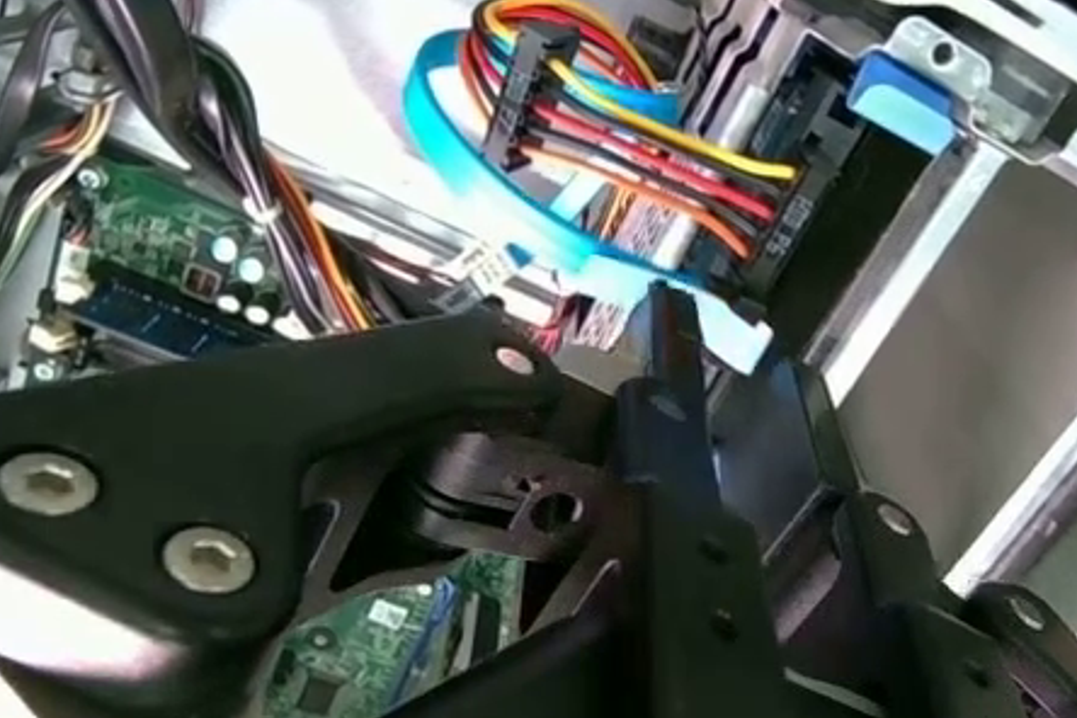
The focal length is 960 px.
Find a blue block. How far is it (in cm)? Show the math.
Position in the image: (891, 98)
Endpoints: (858, 75), (954, 136)
Apparent span = √((954 − 858)² + (136 − 75)²) = 114 px
Actual span ≈ 1.8 cm
Distance = focal length × actual span / apparent span = 960 × 1.8 / 114 = 15.2 cm
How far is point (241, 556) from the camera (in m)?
0.069
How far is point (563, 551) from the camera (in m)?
0.112
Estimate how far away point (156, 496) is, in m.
0.070
